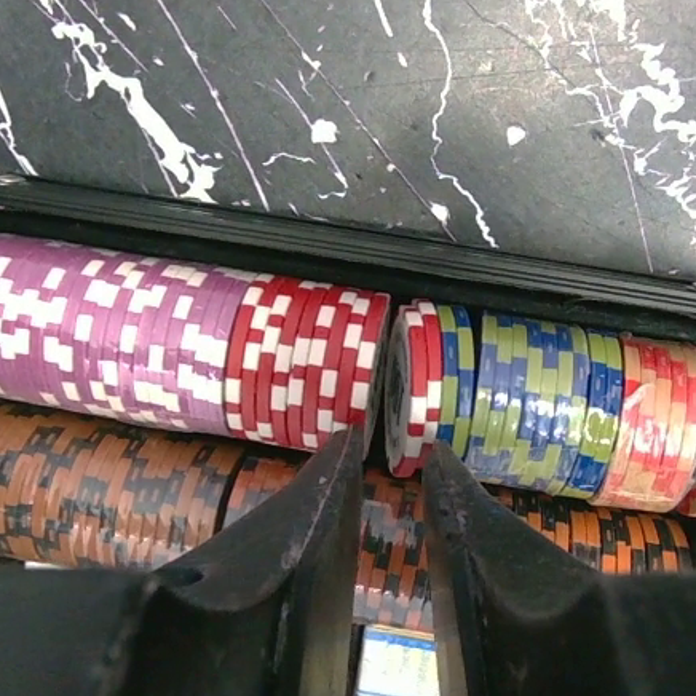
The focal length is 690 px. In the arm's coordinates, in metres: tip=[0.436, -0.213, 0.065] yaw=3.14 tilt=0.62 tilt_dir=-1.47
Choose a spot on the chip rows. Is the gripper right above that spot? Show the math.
Chip rows: at (150, 331)
Going straight down, the gripper lands at: (389, 439)
Gap right in the picture ≈ -0.051 m
Gap up in the picture ≈ 0.024 m
Picture right, in the arm's axes = (cos(yaw), sin(yaw)) = (cos(3.14), sin(3.14)) = (-1.000, 0.002)
Picture up, in the arm's axes = (-sin(yaw), cos(yaw)) = (-0.002, -1.000)
Move = gap right · picture right + gap up · picture up = -0.051 · (-1.000, 0.002) + 0.024 · (-0.002, -1.000) = (0.051, -0.024) m
New position = tip + move = (0.436, -0.213) + (0.051, -0.024) = (0.487, -0.237) m
Distance to move = √(0.051² + (-0.024)²) = 0.056 m
Lined up (within 0.02 m)? 0.056 ≥ 0.02, so no
